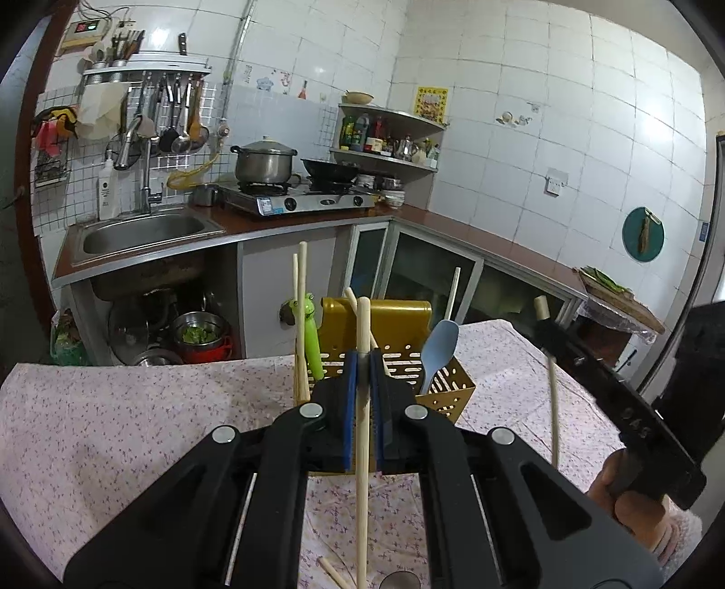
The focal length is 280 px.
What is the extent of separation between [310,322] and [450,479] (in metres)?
0.19

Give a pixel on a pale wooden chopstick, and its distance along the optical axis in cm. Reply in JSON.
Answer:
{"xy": [361, 435], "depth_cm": 11.8}

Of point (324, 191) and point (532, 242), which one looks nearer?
point (324, 191)

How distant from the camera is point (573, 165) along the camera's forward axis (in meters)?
1.24

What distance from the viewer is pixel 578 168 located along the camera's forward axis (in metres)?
1.23

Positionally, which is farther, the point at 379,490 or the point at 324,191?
the point at 324,191

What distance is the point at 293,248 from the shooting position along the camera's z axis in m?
1.12

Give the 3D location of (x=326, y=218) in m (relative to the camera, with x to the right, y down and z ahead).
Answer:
(-0.150, -0.294, 1.146)

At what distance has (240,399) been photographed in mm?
304

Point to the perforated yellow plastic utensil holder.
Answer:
[447,385]

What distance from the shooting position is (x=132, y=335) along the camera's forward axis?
910mm

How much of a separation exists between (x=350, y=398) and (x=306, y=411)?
1.8 cm

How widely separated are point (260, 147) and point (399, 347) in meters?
1.00

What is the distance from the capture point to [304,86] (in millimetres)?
1298

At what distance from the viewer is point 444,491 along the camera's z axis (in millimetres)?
50

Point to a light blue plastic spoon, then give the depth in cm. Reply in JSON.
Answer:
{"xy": [436, 351], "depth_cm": 26.0}

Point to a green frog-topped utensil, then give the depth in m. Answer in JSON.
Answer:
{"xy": [313, 338], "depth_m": 0.235}

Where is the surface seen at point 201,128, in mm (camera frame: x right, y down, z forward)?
(-694, -693, 919)

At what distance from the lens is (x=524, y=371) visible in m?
0.44

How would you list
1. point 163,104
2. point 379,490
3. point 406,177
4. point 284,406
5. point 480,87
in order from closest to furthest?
point 379,490, point 284,406, point 163,104, point 480,87, point 406,177

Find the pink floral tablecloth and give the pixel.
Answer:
[113,422]

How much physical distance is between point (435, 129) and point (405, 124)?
0.23 m
